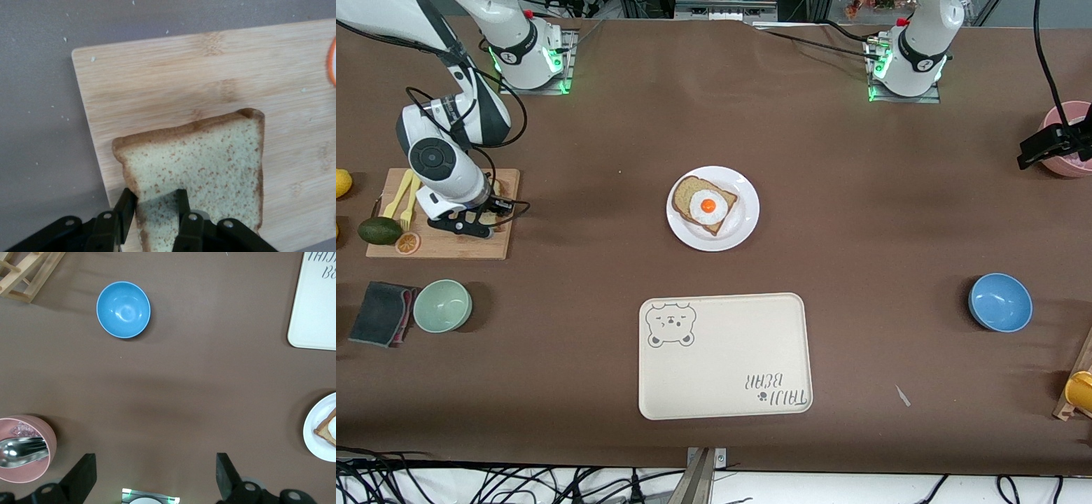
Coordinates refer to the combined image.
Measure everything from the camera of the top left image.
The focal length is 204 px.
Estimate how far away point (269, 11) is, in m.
0.169
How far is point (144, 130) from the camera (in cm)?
15.5
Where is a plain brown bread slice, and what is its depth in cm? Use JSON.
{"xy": [210, 162], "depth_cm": 15.4}
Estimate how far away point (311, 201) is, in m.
0.215
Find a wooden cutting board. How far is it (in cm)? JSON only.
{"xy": [173, 73], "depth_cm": 15.0}
